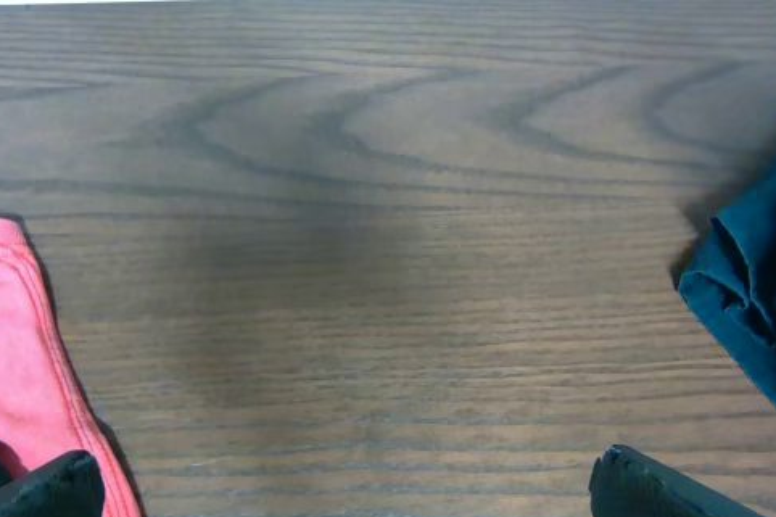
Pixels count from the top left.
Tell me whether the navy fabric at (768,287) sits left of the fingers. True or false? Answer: false
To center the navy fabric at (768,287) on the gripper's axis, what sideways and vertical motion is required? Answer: right by 22.1 centimetres, then down by 4.6 centimetres
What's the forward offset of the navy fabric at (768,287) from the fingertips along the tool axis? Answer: roughly 17.5 centimetres
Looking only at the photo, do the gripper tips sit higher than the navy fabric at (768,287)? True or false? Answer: false
